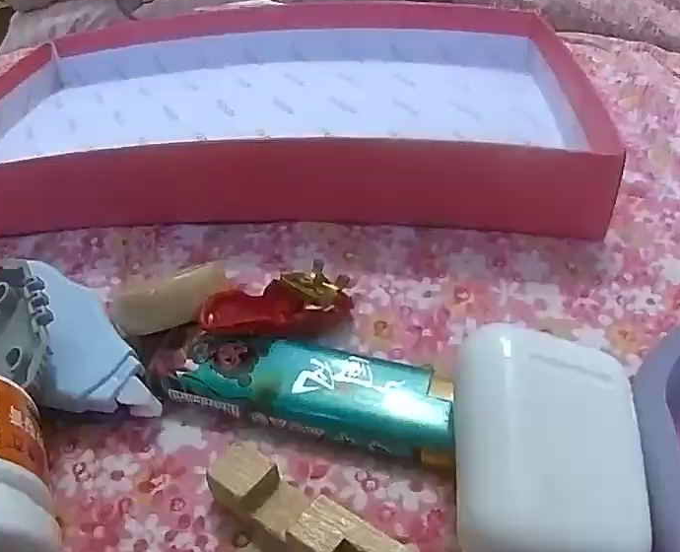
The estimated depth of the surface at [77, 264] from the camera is 19.0 centimetres.
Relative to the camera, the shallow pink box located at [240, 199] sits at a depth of 19.1 centimetres.
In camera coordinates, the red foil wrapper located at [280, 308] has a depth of 14.9 centimetres.
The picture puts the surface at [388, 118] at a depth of 25.2 centimetres.
